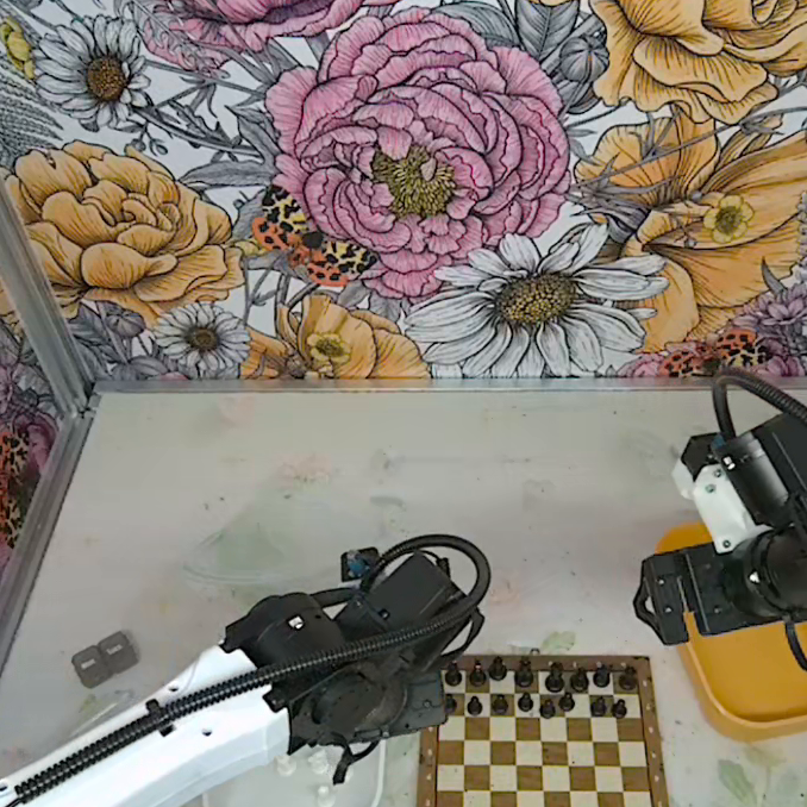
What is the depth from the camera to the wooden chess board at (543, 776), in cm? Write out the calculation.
Opposite edges: (421, 776), (665, 776)
Actual size ≈ 23.7 cm
Apparent size = 665 - 421 = 244 px
Focal length ≈ 900 px
Distance from the camera = focal length * actual size / apparent size = 900 * 23.7 / 244 = 87.4 cm
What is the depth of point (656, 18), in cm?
92.0
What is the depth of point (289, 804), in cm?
87.1
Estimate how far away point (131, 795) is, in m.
0.458
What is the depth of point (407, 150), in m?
1.023
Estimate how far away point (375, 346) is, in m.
1.246
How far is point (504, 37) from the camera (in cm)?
93.5
